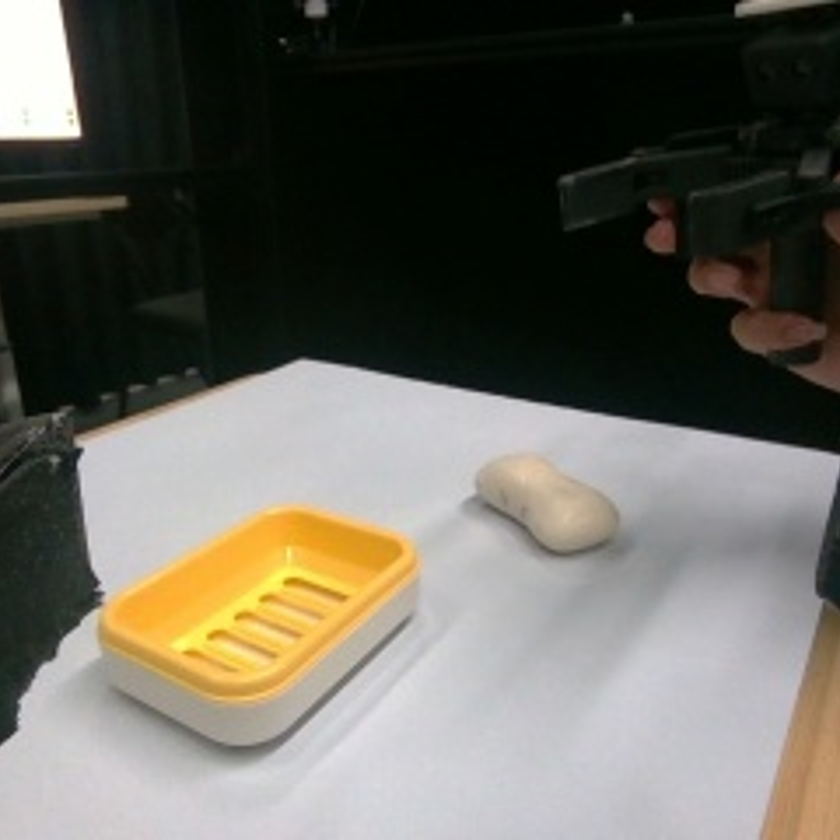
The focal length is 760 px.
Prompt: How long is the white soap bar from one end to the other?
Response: 8 centimetres.

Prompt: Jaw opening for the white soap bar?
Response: 3 centimetres.

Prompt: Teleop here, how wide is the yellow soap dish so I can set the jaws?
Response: 13 centimetres.

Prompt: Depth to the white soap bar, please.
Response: 41 centimetres.

